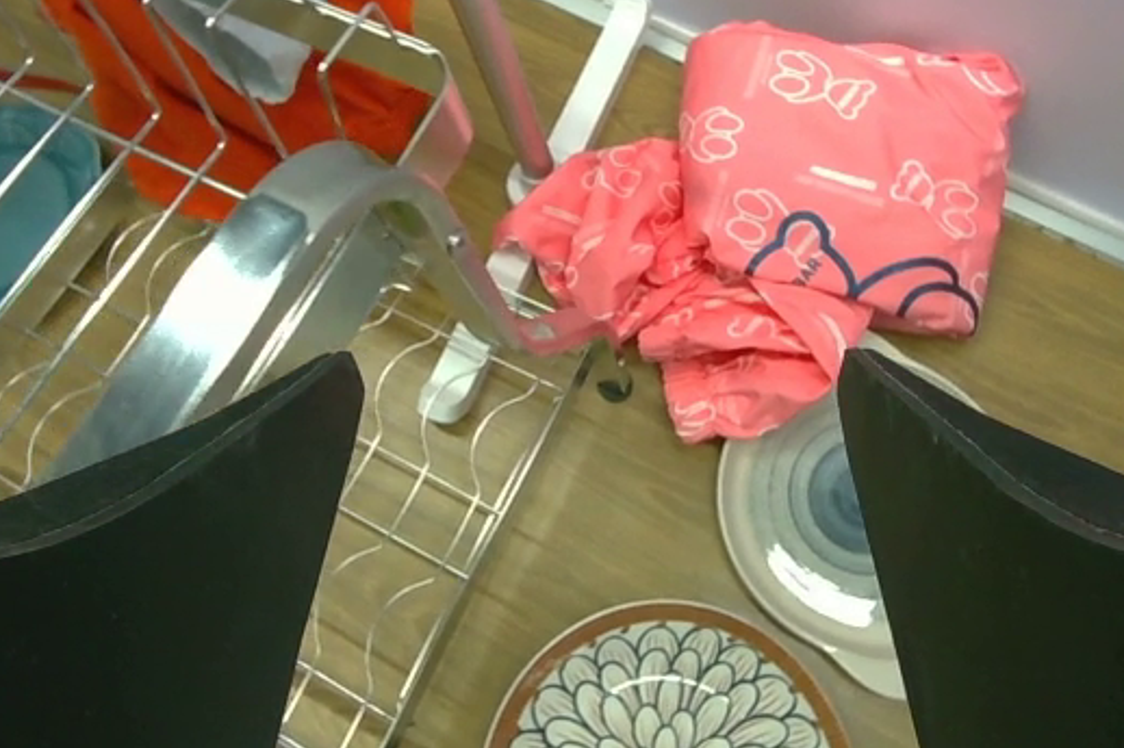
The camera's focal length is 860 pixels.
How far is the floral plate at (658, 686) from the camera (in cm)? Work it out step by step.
True size ~ 17.3 cm
Opposite edges: (513, 687), (819, 687)
Size in pixels = 819 - 513 = 306 px
Depth = focal length * true size / size in pixels = 860 * 17.3 / 306 = 48.6 cm
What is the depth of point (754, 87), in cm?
56.9
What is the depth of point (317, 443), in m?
0.129
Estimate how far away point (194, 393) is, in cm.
16.1
